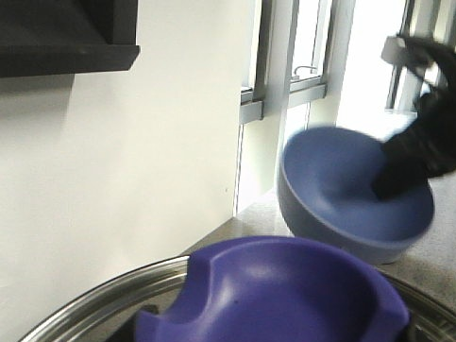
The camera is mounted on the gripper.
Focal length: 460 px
the light blue bowl @ (329,164) side relative to gripper (left/right)	right
distance from camera to the light blue bowl @ (329,164)	47.2 cm
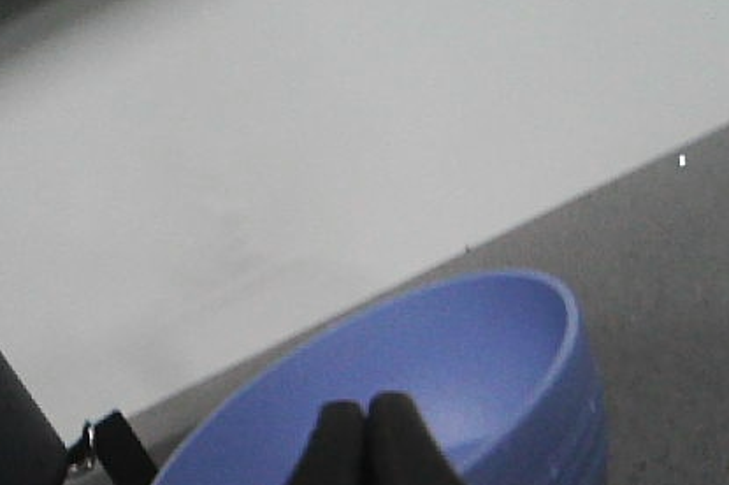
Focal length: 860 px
the light blue bowl @ (489,348) side relative to gripper (left/right)	right
distance from camera to the light blue bowl @ (489,348)	31.2 cm
